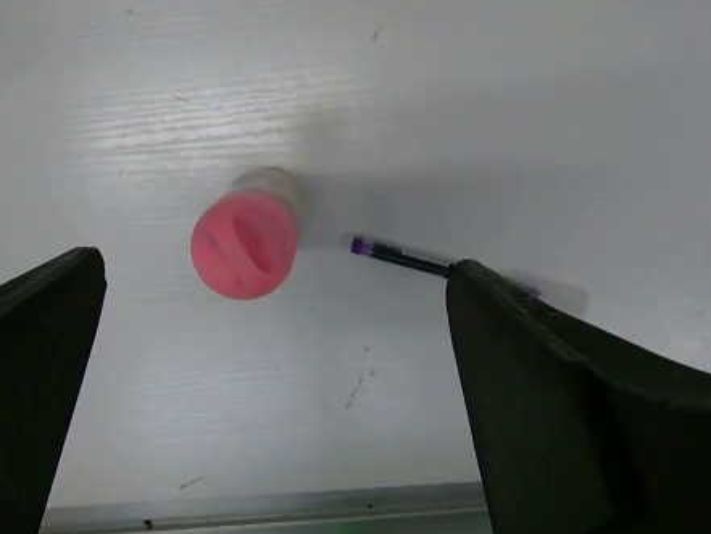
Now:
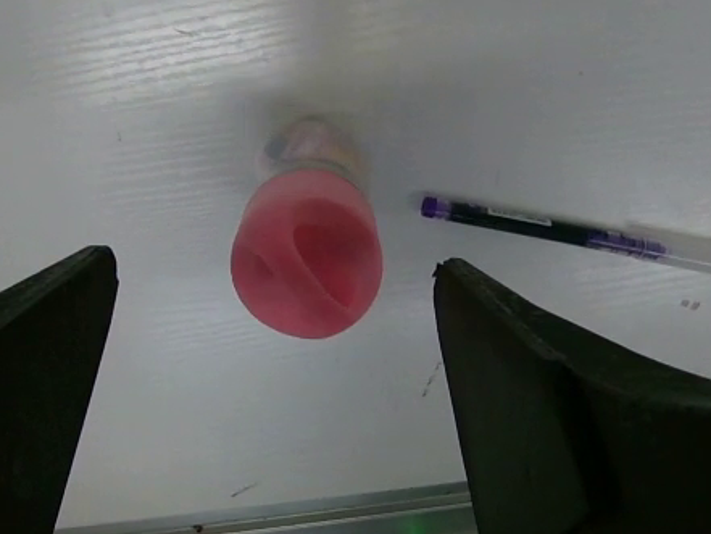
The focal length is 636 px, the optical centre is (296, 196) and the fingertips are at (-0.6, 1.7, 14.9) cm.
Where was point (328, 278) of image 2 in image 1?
[257, 256]
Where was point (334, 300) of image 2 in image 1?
[260, 271]
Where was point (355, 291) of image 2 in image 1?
[274, 268]
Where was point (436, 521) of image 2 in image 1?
[362, 531]
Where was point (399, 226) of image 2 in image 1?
[330, 258]
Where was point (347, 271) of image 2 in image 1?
[271, 253]
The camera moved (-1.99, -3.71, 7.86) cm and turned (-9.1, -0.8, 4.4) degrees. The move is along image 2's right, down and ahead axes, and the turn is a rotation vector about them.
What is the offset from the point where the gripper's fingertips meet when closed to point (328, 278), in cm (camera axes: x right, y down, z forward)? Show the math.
Same point in image 1: (257, 256)
Lens distortion: small
Without the rotation = (257, 256) rotated by (9.1, 0.8, -4.4) degrees = (267, 157)
Parallax in y = 157 - 278 = -121 px
Pixels from centre = 157 - 196 = -39 px
Depth = (focal length * move down - pixels from centre * move ahead) / parallax = (636 * (-3.71) - (-39) * 7.86) / (-121) = (-2359.56 - (-306.54)) / (-121) = -2053.02 / (-121) = 17.0 cm
Right of the camera = (x - centre x) * depth / focal length = (328 - 296) * 17.0 / 636 = 0.9 cm
Down from the camera = (y - centre y) * depth / focal length = (278 - 196) * 17.0 / 636 = 2.2 cm
Offset = (right, down, depth) - fingertips = (0.9, 2.2, 17.0) - (-0.6, 1.7, 14.9) = (1.5, 0.5, 2.1) cm
Between the fingers? no
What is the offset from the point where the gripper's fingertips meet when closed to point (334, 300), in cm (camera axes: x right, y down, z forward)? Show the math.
Same point in image 1: (260, 271)
Lens distortion: small
Without the rotation = (260, 271) rotated by (9.1, 0.8, -4.4) degrees = (271, 172)
Parallax in y = 172 - 300 = -128 px
Pixels from centre = 172 - 196 = -24 px
Depth = (focal length * move down - pixels from centre * move ahead) / parallax = (636 * (-3.71) - (-24) * 7.86) / (-128) = (-2359.56 - (-188.64)) / (-128) = -2170.92 / (-128) = 17.0 cm
Right of the camera = (x - centre x) * depth / focal length = (334 - 296) * 17.0 / 636 = 1.0 cm
Down from the camera = (y - centre y) * depth / focal length = (300 - 196) * 17.0 / 636 = 2.8 cm
Offset = (right, down, depth) - fingertips = (1.0, 2.8, 17.0) - (-0.6, 1.7, 14.9) = (1.6, 1.1, 2.1) cm
Between the fingers? no
